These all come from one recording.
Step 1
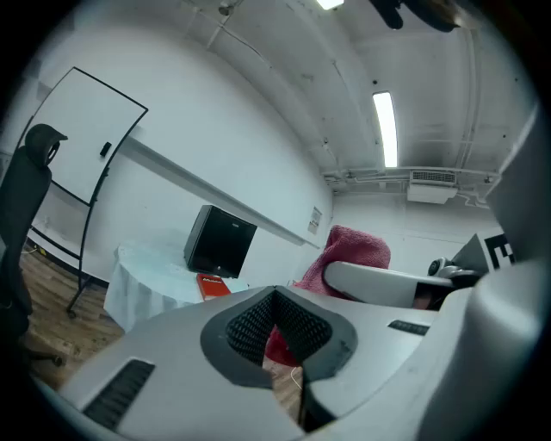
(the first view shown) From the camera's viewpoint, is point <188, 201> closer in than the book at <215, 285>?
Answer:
No.
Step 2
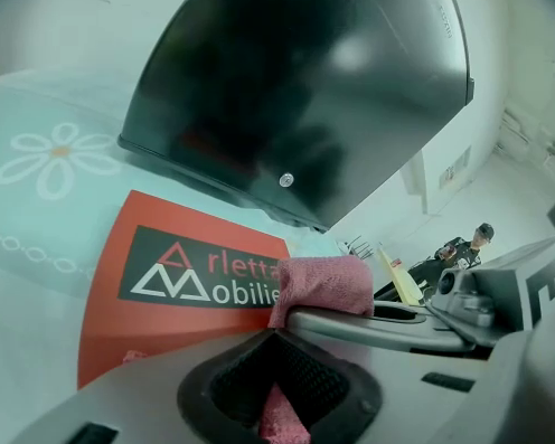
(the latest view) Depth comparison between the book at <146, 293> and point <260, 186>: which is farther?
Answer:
Point <260, 186>.
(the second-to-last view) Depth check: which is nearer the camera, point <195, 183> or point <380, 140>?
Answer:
Point <195, 183>.
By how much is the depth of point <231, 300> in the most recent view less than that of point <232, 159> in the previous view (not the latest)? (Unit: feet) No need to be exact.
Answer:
4 feet.
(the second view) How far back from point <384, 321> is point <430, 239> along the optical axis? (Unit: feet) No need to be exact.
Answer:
6 feet.
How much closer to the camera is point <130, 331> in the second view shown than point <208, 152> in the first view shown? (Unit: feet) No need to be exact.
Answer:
4 feet.
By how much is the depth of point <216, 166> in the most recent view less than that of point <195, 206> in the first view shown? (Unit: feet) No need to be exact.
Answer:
4 feet.
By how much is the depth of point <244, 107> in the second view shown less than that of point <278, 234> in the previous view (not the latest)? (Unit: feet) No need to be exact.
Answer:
7 feet.
